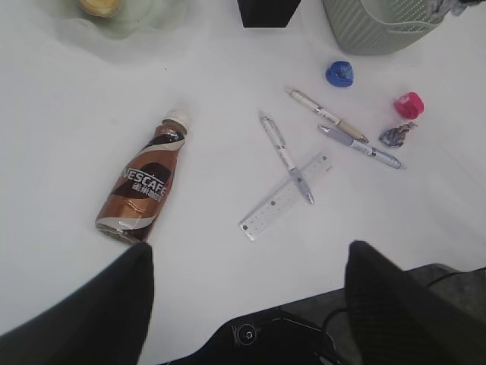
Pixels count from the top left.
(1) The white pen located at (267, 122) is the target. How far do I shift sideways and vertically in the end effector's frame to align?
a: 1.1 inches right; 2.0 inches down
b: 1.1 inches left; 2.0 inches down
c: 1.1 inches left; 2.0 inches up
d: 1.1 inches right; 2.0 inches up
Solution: a
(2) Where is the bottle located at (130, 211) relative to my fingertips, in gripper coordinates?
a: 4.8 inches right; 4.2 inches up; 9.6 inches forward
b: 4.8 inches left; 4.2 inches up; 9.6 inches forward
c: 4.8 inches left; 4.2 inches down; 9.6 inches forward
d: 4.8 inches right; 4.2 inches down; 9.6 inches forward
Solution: c
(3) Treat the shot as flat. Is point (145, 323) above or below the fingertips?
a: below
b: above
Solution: a
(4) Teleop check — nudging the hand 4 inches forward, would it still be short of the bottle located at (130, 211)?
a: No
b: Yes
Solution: b
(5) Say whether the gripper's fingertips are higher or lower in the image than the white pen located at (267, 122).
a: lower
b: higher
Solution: a
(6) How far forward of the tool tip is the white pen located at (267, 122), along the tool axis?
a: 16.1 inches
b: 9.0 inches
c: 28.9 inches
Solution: a
